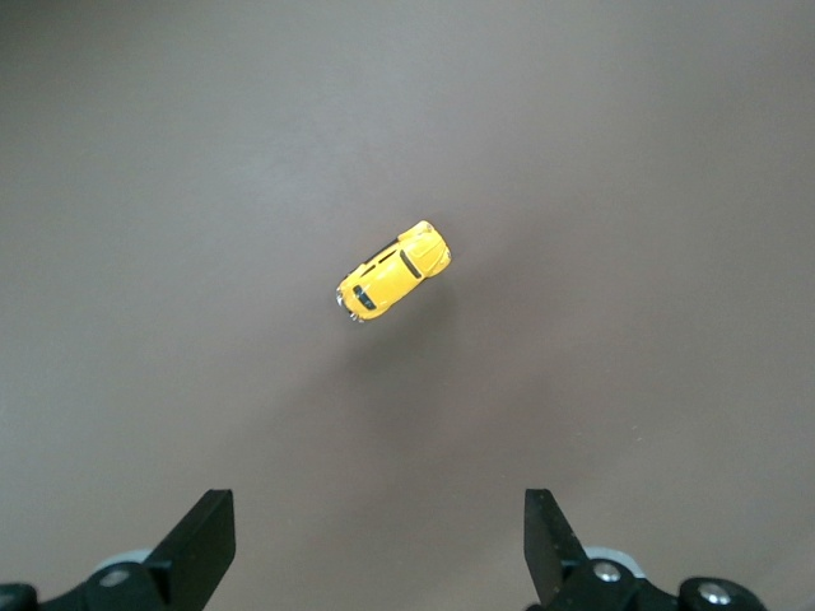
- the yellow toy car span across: 1.7 inches
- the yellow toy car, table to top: 1.3 inches
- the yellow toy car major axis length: 4.2 inches
